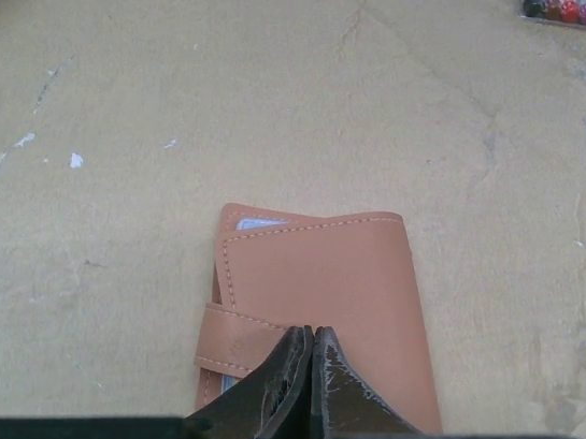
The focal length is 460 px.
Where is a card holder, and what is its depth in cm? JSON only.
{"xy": [312, 271], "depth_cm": 15.7}
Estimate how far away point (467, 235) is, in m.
0.189
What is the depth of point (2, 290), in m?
0.149
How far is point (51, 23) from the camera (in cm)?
19.0
